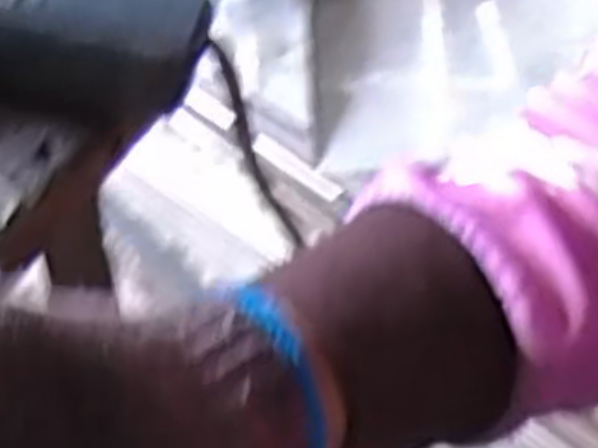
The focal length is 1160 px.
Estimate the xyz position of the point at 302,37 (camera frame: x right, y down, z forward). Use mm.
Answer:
(1, -169, 1055)

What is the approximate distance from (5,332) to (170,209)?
72.0 centimetres

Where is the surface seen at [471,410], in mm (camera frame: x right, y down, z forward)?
(47, 52, 334)

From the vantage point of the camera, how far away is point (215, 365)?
0.865 feet

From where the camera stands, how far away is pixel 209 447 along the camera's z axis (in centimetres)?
24.5

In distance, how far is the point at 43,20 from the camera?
0.431 metres

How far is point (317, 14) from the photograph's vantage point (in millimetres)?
1062

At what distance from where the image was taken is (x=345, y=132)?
0.946m

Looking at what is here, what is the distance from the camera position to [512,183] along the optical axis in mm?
339

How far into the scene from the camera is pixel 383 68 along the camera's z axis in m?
1.001

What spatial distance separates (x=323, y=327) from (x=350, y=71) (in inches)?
28.91

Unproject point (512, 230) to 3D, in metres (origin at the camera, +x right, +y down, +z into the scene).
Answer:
(0.057, 0.002, 0.327)

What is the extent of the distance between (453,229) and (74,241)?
212 mm

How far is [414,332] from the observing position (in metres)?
0.310

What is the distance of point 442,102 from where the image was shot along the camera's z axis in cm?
97.5

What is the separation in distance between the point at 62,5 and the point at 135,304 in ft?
1.591

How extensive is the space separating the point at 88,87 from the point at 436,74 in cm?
58.7

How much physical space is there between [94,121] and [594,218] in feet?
0.700
